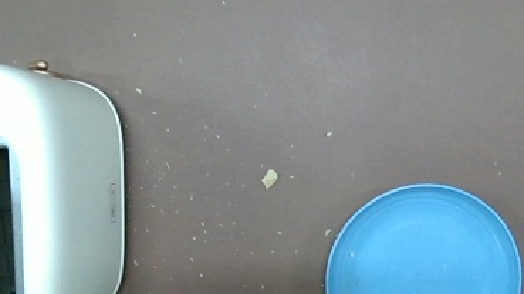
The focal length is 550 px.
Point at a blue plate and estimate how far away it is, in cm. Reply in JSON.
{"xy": [422, 269], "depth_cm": 57.1}
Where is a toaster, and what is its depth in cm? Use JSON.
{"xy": [29, 137], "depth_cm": 40.2}
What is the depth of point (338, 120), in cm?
55.7
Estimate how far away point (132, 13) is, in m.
0.54
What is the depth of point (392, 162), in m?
0.56
